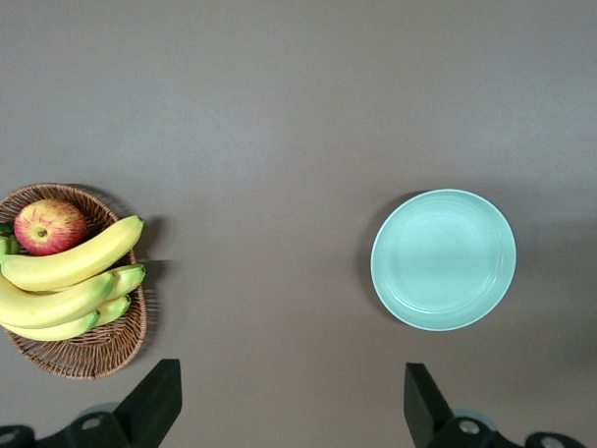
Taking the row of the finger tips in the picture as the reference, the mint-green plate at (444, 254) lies above it.
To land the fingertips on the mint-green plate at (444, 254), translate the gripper 18.8 cm to the right, 0.9 cm up and 37.3 cm forward.
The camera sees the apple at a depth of 45.8 cm.
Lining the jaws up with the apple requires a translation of 31.5 cm to the left and 5.3 cm up.
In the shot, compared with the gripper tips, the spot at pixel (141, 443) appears lower.
